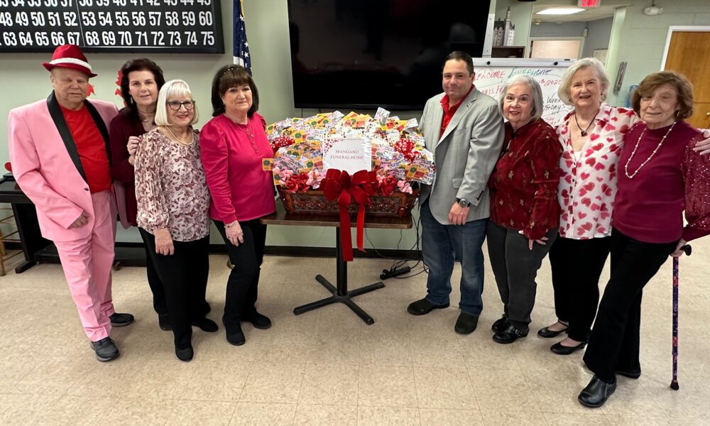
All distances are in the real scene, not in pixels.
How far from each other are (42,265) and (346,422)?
10.0ft

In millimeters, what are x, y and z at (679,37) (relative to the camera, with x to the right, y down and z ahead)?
(4514, -2437, 5422)

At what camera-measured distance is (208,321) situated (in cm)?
240

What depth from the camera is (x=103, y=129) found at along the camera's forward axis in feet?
6.88

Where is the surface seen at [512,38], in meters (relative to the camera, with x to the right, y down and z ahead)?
(1.27, -1.40, 3.14)

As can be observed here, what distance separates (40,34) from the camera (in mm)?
2943

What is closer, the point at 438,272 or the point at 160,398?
the point at 160,398

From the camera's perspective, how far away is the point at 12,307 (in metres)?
2.66

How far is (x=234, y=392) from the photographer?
6.24ft

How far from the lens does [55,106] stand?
1.94 metres

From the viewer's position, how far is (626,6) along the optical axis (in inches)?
207

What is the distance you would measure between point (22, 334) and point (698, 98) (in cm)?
822

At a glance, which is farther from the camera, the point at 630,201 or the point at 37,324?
the point at 37,324

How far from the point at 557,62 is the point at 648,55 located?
380 centimetres

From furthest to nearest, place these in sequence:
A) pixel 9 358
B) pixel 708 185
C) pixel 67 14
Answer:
pixel 67 14
pixel 9 358
pixel 708 185

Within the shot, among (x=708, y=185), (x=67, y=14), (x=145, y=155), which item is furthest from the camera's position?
(x=67, y=14)

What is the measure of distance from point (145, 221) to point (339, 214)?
937 millimetres

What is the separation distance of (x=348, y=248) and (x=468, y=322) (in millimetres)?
893

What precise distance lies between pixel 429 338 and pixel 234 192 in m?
1.40

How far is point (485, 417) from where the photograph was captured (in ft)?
5.77

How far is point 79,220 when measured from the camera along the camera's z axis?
6.61 ft

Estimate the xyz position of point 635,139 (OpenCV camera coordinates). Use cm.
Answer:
(119, -31, 165)

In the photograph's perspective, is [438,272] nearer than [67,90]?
No
